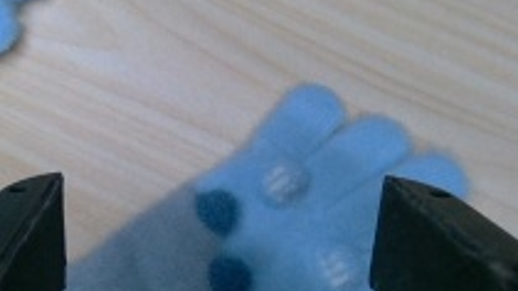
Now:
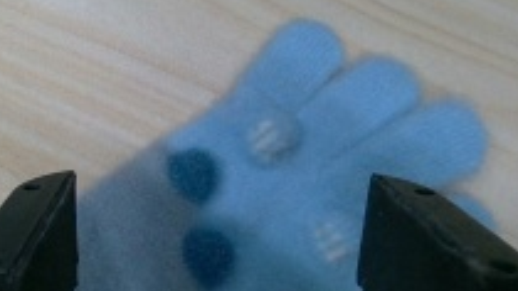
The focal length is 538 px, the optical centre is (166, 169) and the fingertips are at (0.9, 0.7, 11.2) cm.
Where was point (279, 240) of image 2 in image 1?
[291, 268]
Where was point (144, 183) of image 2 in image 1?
[175, 218]
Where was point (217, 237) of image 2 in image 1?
[238, 264]
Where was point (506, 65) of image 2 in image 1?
[484, 124]
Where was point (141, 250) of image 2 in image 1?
[172, 275]
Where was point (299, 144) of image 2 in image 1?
[307, 187]
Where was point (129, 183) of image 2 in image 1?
[162, 218]
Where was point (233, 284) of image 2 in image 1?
out of view
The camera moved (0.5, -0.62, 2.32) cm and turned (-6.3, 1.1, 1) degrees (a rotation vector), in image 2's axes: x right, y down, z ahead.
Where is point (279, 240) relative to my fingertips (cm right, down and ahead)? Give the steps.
Same point in image 1: (291, 268)
Lens distortion: small
Corrected for the turn = (291, 268) rotated by (6.3, -1.1, -1) degrees = (280, 205)
Parallax in y = 205 − 240 = -35 px
Pixels from centre = 205 − 169 = 36 px
Depth = (focal length × move down − pixels from centre × move ahead) ÷ parallax = (538 × (-0.62) − 36 × 2.32) ÷ (-35) = (-333.56 − 83.52) ÷ (-35) = -417.08 ÷ (-35) = 11.9 cm
Right of the camera = (x − centre x) × depth ÷ focal length = (279 − 166) × 11.9 ÷ 538 = 2.5 cm
Down from the camera = (y − centre y) × depth ÷ focal length = (240 − 169) × 11.9 ÷ 538 = 1.6 cm
Offset = (right, down, depth) − fingertips = (2.5, 1.6, 11.9) − (0.9, 0.7, 11.2) = (1.6, 0.9, 0.7) cm
Between the fingers? maybe
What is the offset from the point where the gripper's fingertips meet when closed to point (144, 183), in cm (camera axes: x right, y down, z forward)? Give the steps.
Same point in image 1: (175, 218)
Lens distortion: small
Corrected for the turn = (175, 218) rotated by (6.3, -1.1, -1) degrees = (165, 159)
Parallax in y = 159 − 183 = -24 px
Pixels from centre = 159 − 169 = -10 px
Depth = (focal length × move down − pixels from centre × move ahead) ÷ parallax = (538 × (-0.62) − (-10) × 2.32) ÷ (-24) = (-333.56 − (-23.2)) ÷ (-24) = -310.36 ÷ (-24) = 12.9 cm
Right of the camera = (x − centre x) × depth ÷ focal length = (144 − 166) × 12.9 ÷ 538 = -0.5 cm
Down from the camera = (y − centre y) × depth ÷ focal length = (183 − 169) × 12.9 ÷ 538 = 0.3 cm
Offset = (right, down, depth) − fingertips = (-0.5, 0.3, 12.9) − (0.9, 0.7, 11.2) = (-1.4, -0.4, 1.7) cm
Between the fingers? no
